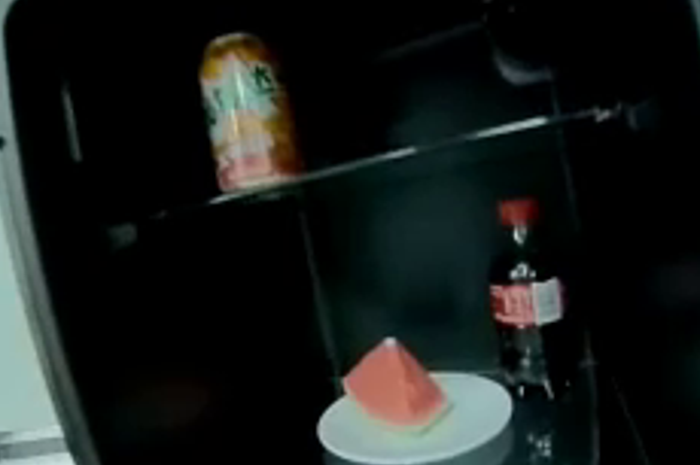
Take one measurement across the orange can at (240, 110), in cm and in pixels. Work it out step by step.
Physical size ≈ 5.4 cm
Edge pixels: (208, 116), (286, 102)
Size in pixels = √((286 - 208)² + (116 - 102)²) = 79 px
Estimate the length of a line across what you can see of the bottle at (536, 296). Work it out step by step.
Physical size ≈ 5.6 cm
Edge pixels: (491, 304), (566, 292)
Size in pixels = √((566 - 491)² + (304 - 292)²) = 76 px
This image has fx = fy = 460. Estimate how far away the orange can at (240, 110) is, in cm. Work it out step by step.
Distance from the camera = focal length × physical size / size in pixels = 460 × 5.4 / 79 = 31.4 cm
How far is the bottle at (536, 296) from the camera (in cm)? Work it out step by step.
Distance from the camera = focal length × physical size / size in pixels = 460 × 5.6 / 76 = 33.9 cm
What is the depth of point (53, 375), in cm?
24.9
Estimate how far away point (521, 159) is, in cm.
39.1
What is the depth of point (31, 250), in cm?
23.8
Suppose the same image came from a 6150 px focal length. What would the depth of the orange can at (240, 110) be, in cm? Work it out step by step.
Distance from the camera = focal length × physical size / size in pixels = 6150 × 5.4 / 79 = 420.4 cm
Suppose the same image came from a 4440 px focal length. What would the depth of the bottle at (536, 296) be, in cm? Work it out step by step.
Distance from the camera = focal length × physical size / size in pixels = 4440 × 5.6 / 76 = 327.2 cm
